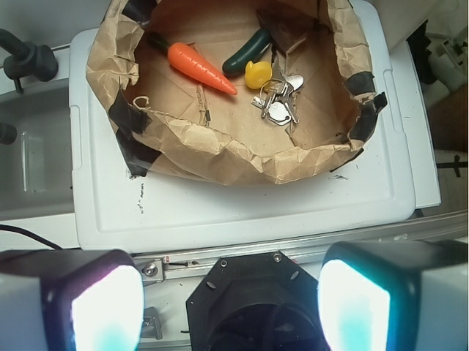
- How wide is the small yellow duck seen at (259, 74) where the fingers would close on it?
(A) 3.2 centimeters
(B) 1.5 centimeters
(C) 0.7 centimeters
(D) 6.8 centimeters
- A
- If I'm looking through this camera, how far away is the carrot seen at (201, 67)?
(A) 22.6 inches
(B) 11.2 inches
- B
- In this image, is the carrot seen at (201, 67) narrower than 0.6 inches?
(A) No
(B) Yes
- A
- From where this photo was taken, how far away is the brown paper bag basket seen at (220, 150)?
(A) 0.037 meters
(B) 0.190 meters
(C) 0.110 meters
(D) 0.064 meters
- B
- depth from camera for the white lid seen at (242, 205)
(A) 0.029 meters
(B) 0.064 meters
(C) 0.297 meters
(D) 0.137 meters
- C
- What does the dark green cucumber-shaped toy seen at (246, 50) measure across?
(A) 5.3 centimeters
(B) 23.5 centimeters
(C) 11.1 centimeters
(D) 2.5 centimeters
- D
